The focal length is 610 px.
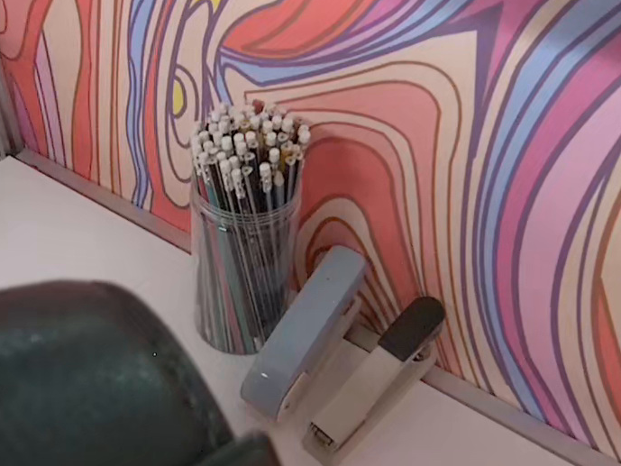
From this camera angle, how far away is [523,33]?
0.417 metres

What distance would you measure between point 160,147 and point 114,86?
0.237 feet

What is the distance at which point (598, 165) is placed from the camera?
43.4 centimetres

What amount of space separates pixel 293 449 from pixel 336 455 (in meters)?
0.034

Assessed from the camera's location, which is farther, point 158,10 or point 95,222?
point 95,222

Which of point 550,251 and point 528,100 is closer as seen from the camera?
point 528,100

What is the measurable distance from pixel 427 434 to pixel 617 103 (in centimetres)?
25.6

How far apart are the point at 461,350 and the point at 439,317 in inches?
2.23

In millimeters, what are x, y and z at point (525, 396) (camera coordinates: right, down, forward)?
(178, 133, 543)

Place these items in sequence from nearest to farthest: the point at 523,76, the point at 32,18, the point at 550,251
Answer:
the point at 523,76
the point at 550,251
the point at 32,18

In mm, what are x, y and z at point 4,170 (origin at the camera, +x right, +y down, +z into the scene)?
(-359, -68, 667)

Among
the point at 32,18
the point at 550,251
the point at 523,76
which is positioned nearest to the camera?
the point at 523,76

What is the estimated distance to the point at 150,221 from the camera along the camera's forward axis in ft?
2.119

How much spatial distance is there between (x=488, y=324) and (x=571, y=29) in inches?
8.65

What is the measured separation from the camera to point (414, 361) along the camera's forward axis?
509mm

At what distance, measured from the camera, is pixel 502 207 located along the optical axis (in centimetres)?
47.7

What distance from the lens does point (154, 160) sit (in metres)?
0.621

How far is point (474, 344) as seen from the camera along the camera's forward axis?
54.3 cm

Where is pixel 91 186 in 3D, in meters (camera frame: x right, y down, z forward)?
(-0.256, -0.050, 0.677)

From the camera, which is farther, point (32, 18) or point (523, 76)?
point (32, 18)

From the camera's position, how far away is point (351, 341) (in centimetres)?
57.1

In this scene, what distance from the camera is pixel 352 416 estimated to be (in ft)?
1.517

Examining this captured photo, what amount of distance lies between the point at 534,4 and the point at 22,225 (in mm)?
497
